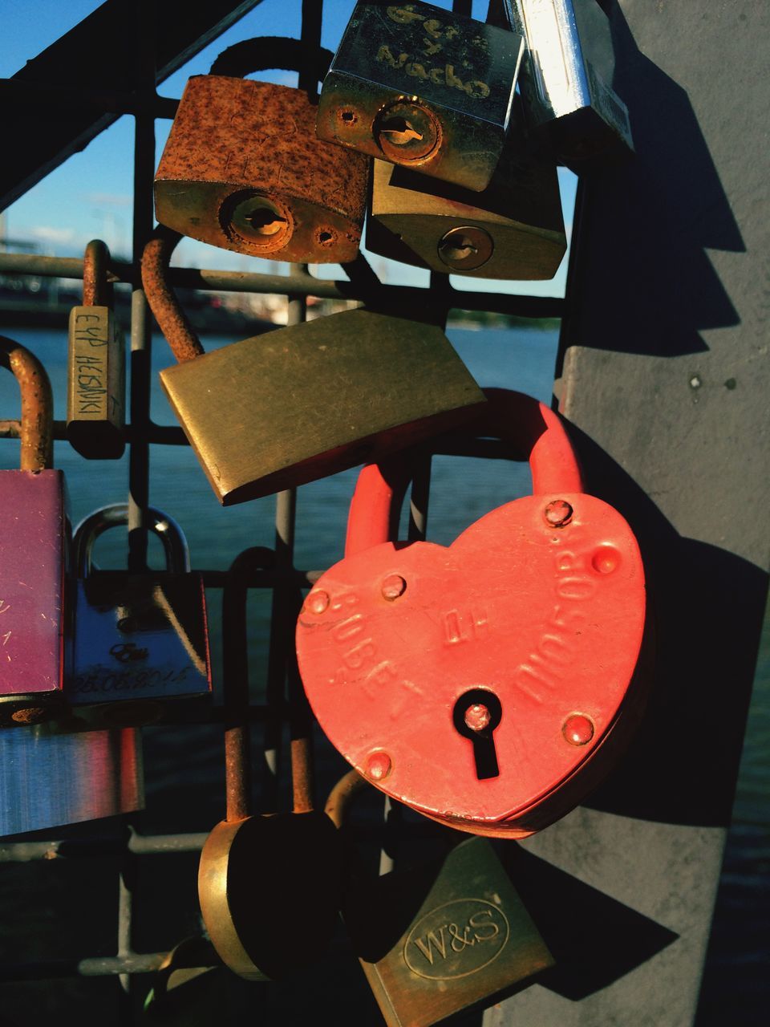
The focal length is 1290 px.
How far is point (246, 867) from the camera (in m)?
0.30
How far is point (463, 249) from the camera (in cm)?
28.9
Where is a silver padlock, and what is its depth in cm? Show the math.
Location: (138, 631)
Opposite edges: (123, 503), (138, 725)
Size in the image = √((138 - 123)² + (725 - 503)²) = 223 px
Physical size ≈ 5.1 cm
Distance from the camera = focal length × physical size / size in the image = 1290 × 5.1 / 223 = 29.5 cm
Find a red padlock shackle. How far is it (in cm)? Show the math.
Location: (488, 424)
Opposite edges: (349, 513), (563, 425)
Size in the image = √((563 - 349)² + (513 - 425)²) = 231 px
Physical size ≈ 5.6 cm
Distance from the camera = focal length × physical size / size in the image = 1290 × 5.6 / 231 = 31.3 cm
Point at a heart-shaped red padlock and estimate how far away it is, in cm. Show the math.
Location: (481, 642)
Opposite edges: (429, 814), (549, 411)
Size in the image = √((549 - 429)² + (814 - 411)²) = 420 px
Physical size ≈ 9.3 cm
Distance from the camera = focal length × physical size / size in the image = 1290 × 9.3 / 420 = 28.6 cm
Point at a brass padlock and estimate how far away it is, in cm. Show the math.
Location: (305, 391)
Opposite edges: (160, 378), (484, 399)
Size in the image = √((484 - 160)² + (399 - 378)²) = 325 px
Physical size ≈ 7.2 cm
Distance from the camera = focal length × physical size / size in the image = 1290 × 7.2 / 325 = 28.6 cm
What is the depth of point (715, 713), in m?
0.34
